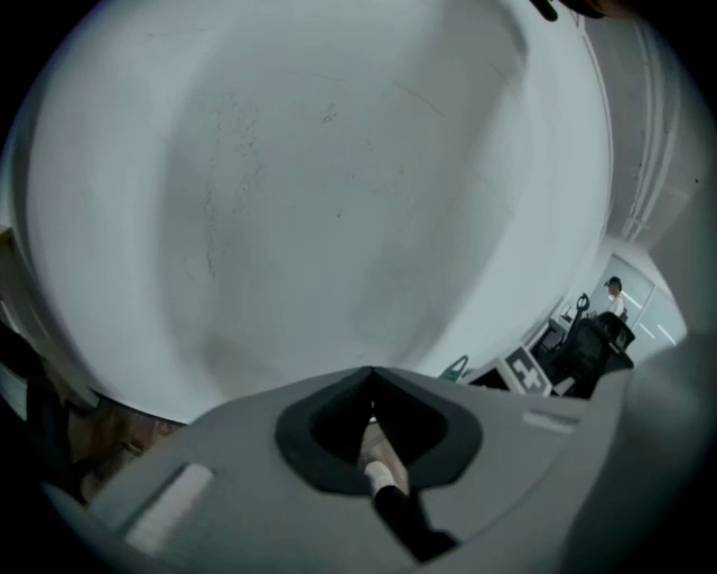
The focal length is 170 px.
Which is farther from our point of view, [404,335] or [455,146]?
[404,335]

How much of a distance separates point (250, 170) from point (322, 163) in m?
0.074

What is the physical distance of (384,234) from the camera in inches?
8.32

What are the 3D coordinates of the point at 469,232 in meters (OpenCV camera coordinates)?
(0.185, -0.091, 0.255)

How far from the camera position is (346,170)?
161 millimetres

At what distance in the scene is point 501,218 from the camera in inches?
10.35

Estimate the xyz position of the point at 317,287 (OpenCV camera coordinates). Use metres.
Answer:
(-0.058, 0.003, 0.217)

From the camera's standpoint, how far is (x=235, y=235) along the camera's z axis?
15.7cm

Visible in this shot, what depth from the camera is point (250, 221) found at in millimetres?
156

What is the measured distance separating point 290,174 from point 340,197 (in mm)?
58

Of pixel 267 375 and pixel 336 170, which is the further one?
pixel 267 375

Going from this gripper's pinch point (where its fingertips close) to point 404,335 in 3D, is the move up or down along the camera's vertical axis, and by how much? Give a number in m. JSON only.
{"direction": "down", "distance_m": 0.048}

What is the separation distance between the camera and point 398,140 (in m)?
0.157

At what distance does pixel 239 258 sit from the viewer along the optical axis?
169mm

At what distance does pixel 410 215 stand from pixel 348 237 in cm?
8.7

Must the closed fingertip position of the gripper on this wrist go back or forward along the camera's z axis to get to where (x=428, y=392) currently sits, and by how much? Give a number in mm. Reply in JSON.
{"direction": "back", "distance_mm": 43}

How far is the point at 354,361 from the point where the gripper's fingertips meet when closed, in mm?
230

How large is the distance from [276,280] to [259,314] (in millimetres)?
58

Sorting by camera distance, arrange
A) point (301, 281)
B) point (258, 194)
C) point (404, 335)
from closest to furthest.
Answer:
point (258, 194) < point (301, 281) < point (404, 335)

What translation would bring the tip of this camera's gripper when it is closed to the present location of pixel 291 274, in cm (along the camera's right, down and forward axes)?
(-9.4, -6.7, 8.8)

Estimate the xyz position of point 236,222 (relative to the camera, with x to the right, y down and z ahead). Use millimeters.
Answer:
(-135, -68, 151)

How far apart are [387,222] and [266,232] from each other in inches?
5.65

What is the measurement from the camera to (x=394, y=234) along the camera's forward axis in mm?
216

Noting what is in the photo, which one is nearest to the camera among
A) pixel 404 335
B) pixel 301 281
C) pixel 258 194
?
pixel 258 194

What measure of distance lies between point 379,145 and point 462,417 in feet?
0.759

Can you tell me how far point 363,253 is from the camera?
21.5 centimetres
